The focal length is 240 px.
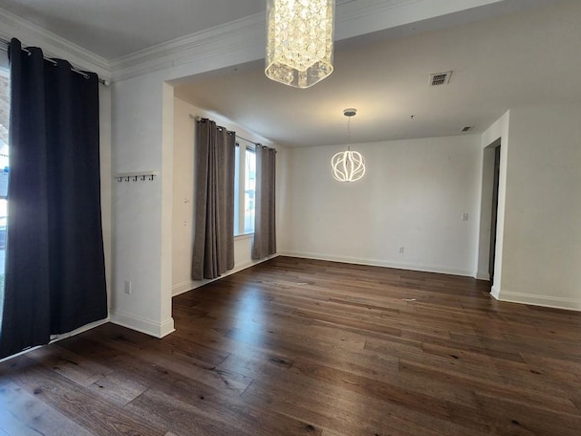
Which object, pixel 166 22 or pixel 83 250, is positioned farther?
pixel 83 250

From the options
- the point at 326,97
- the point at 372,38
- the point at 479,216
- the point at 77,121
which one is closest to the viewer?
the point at 372,38

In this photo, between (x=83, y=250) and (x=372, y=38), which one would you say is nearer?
(x=372, y=38)

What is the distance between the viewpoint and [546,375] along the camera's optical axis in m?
1.81

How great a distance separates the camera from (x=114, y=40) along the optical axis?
200cm

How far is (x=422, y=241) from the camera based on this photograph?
4.71 metres

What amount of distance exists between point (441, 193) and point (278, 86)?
12.1 feet

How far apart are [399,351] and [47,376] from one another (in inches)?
105

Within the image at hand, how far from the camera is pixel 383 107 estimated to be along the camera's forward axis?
10.2 feet

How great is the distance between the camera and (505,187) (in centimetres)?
318

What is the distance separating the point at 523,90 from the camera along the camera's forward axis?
256cm

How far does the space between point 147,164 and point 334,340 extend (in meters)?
2.38

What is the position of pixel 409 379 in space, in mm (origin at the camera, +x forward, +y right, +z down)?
(1765, 861, 1159)

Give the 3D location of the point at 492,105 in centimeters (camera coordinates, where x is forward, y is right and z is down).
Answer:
(297, 253, -141)

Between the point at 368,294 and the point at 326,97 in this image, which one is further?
the point at 368,294

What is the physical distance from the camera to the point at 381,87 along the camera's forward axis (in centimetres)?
256

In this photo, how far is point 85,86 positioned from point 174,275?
2273 mm

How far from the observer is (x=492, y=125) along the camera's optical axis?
145 inches

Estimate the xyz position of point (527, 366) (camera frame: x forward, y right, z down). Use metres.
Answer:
(1.91, 1.87, 1.17)

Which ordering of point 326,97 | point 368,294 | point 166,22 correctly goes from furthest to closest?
point 368,294 > point 326,97 > point 166,22

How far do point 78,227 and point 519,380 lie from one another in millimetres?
3712

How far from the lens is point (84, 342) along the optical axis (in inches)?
85.0

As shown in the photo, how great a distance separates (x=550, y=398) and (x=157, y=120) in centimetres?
363
